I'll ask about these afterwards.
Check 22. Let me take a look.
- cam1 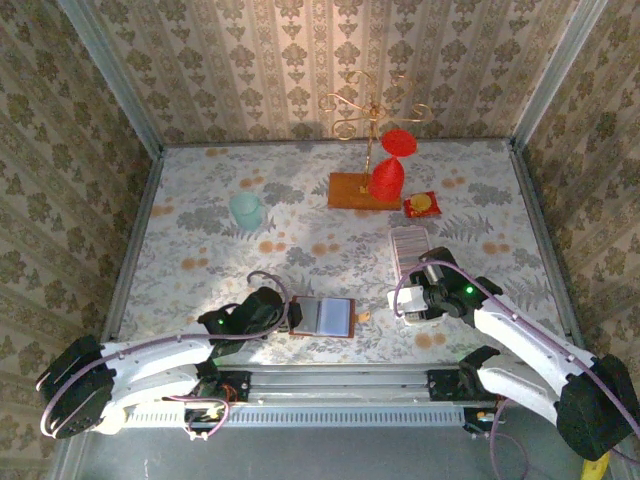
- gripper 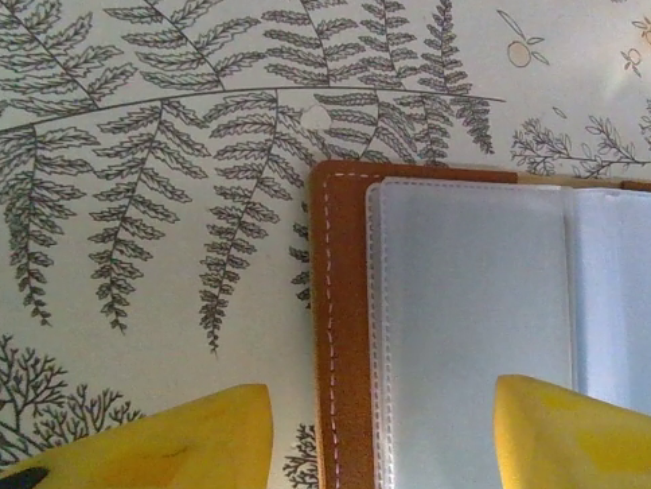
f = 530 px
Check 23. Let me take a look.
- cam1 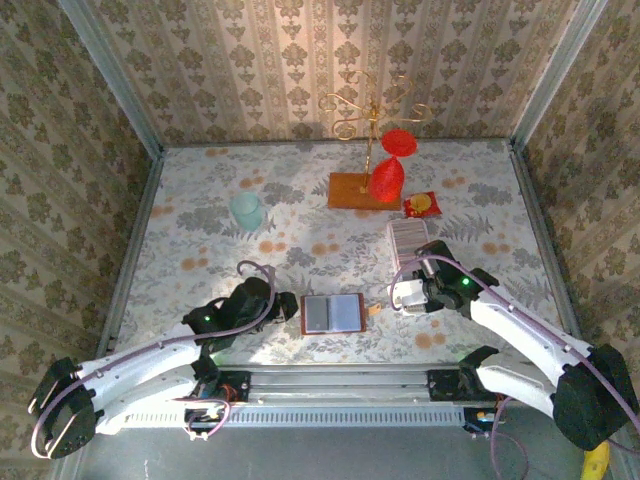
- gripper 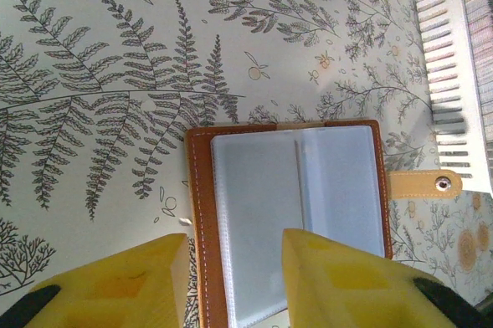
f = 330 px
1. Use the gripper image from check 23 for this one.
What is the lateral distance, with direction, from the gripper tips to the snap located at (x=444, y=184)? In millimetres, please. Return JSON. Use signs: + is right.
{"right_mm": 152}
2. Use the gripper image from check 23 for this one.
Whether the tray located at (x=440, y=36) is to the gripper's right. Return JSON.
{"value": true}
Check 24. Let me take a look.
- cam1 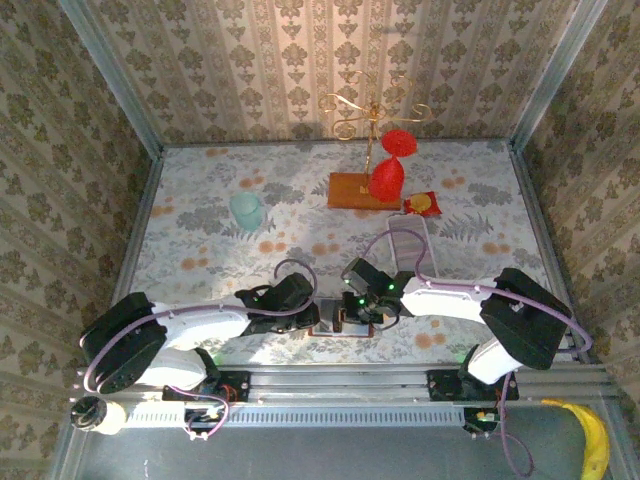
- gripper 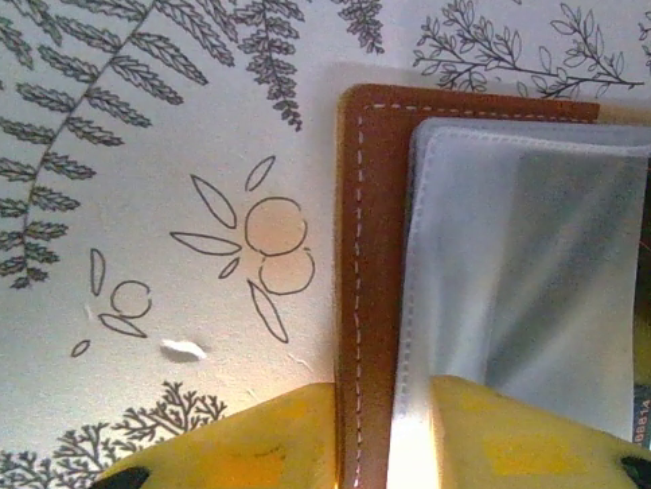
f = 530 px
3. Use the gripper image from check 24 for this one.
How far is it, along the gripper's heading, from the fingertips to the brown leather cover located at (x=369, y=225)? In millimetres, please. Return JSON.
{"value_mm": 13}
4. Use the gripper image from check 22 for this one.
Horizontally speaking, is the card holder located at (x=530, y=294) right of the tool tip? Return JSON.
{"value": true}
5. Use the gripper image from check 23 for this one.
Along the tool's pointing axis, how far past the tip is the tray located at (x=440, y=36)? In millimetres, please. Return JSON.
{"value_mm": 226}
